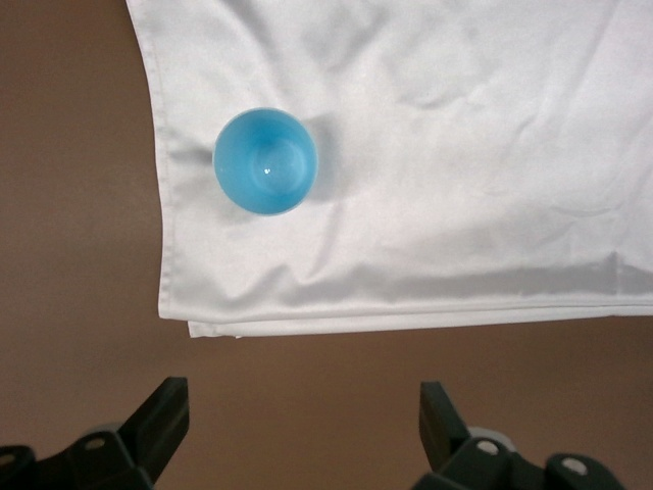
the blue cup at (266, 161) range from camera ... 36.0 cm
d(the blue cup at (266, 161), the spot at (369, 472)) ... 33.7 cm
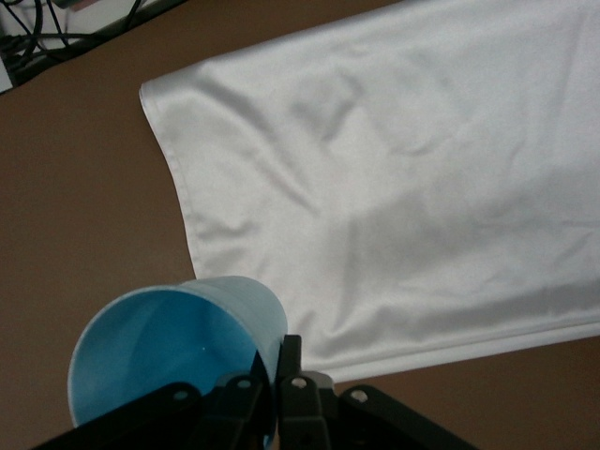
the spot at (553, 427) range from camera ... 35.6 cm
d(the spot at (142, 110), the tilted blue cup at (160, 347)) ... 29.3 cm
